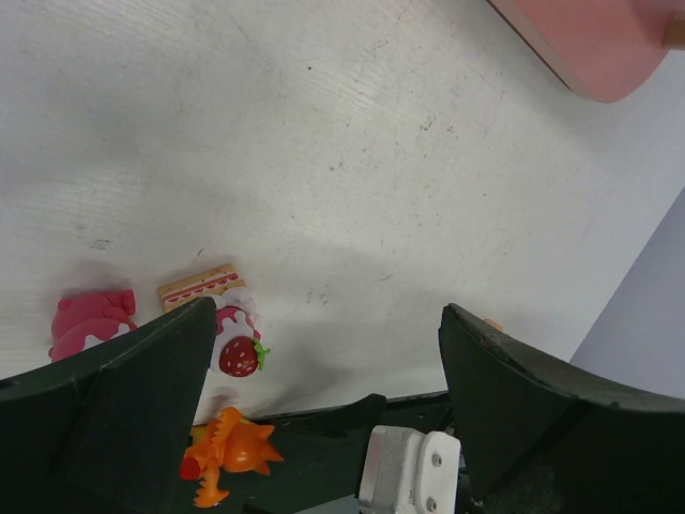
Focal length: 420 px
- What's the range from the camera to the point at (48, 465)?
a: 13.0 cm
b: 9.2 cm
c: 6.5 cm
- c
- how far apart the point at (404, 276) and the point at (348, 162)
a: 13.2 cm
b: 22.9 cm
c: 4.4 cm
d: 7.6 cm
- a
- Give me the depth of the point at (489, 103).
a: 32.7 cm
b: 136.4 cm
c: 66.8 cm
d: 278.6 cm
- a
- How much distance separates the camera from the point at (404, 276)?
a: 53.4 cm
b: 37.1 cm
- b
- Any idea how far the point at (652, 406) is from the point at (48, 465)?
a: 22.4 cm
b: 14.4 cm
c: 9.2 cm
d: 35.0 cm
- c
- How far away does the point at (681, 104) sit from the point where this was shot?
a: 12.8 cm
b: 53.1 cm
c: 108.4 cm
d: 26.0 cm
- b
